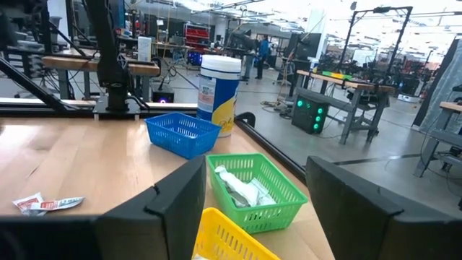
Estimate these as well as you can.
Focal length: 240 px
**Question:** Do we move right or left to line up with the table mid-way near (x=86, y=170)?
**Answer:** left

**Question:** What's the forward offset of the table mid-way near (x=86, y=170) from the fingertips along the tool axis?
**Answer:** roughly 28.4 centimetres

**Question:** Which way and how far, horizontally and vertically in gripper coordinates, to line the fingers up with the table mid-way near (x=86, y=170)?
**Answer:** 28.1 centimetres to the left, 16.5 centimetres down

